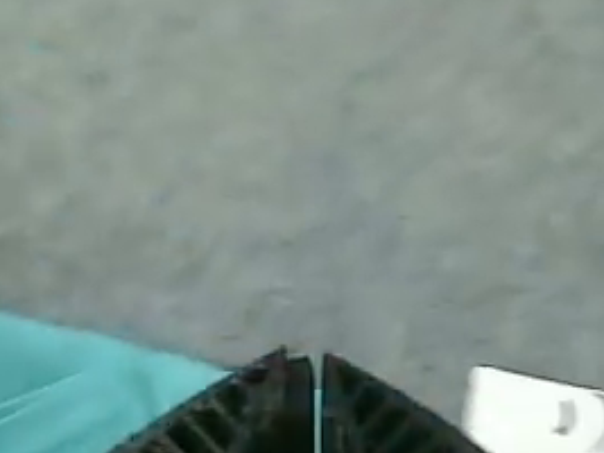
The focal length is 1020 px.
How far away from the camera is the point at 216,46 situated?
367 mm

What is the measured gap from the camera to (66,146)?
0.354m

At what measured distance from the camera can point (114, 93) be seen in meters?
0.360

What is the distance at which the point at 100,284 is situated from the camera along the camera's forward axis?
13.44 inches

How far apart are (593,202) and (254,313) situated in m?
0.126

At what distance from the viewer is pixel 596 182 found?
36.0 cm

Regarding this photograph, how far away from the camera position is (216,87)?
0.363 m

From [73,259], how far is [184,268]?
0.036 metres

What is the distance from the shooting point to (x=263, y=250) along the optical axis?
347mm

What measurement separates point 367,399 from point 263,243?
22.7 centimetres

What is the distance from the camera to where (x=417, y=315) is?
343 mm

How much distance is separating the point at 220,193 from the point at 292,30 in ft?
0.218

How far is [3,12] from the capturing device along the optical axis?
1.203 feet

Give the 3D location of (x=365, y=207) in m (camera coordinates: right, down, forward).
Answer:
(0.022, -0.007, 0.353)

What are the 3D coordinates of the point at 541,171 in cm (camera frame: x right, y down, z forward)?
(8.5, -2.0, 36.0)

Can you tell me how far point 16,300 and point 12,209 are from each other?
0.101 feet

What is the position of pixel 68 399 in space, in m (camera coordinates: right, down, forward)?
(-0.072, 0.054, 0.326)

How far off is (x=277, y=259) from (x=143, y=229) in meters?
0.045
